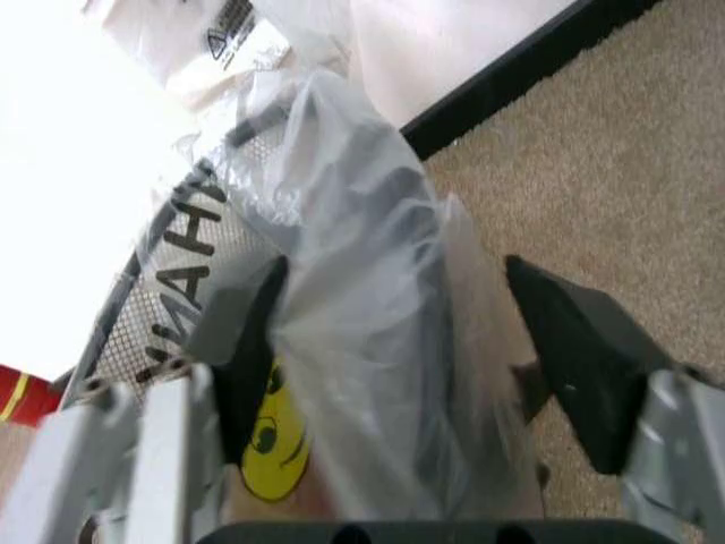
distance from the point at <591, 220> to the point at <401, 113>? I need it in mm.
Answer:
224
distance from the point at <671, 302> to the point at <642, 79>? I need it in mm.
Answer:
184
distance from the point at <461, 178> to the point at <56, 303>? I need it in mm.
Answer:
676
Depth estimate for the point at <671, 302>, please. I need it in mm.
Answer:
287
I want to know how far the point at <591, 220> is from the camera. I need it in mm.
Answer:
348
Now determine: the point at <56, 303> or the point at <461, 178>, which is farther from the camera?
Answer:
point at <56, 303>
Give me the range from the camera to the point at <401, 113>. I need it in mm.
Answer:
444
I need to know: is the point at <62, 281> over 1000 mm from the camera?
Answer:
No.
